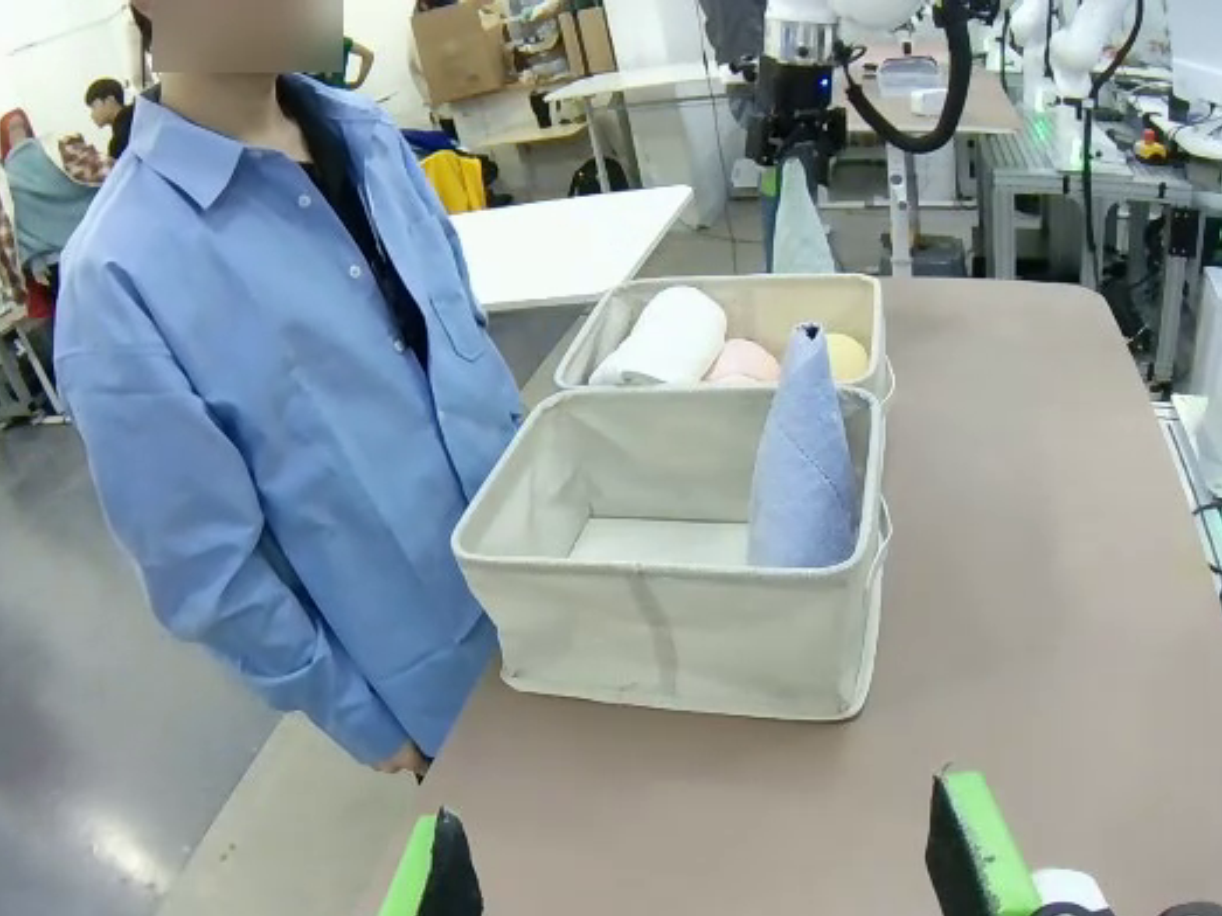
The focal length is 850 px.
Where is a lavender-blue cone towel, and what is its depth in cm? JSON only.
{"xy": [804, 452], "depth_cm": 57.9}
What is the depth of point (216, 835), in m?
1.687
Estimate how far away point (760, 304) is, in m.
0.833
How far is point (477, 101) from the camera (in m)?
3.977
